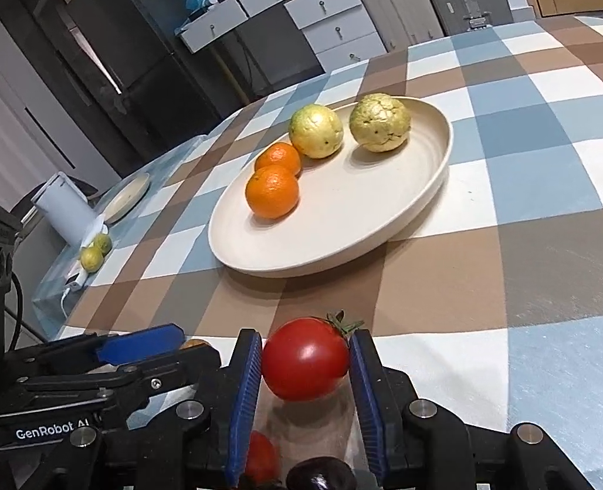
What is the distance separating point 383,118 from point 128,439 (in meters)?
0.243

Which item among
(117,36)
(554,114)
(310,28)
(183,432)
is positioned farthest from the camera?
(117,36)

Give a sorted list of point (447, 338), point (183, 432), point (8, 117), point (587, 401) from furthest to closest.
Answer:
point (8, 117) > point (447, 338) > point (587, 401) > point (183, 432)

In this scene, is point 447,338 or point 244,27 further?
point 244,27

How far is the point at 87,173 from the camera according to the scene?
3.010 metres

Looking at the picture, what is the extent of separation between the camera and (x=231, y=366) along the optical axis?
0.319 ft

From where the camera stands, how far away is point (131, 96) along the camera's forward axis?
2146mm

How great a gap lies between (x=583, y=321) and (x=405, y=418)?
0.342 feet

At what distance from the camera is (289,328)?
123mm

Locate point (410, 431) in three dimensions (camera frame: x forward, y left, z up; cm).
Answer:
(7.2, -2.5, -4.3)

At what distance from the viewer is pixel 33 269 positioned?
3.469 feet

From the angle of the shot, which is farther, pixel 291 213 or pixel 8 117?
pixel 8 117

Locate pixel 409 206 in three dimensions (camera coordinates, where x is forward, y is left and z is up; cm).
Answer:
(18.0, -5.6, 2.0)

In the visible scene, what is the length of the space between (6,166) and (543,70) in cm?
387.0

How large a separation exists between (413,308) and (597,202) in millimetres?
123

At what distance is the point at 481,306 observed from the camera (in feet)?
0.492

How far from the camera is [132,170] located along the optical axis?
2.845 m

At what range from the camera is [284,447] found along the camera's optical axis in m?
0.148

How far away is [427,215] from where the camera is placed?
0.209m

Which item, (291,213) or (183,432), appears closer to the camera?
(183,432)

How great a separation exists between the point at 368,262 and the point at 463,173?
0.295 feet

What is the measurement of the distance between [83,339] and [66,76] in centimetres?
296.6

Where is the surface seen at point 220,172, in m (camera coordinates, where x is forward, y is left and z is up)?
(0.446, 0.104, 0.092)
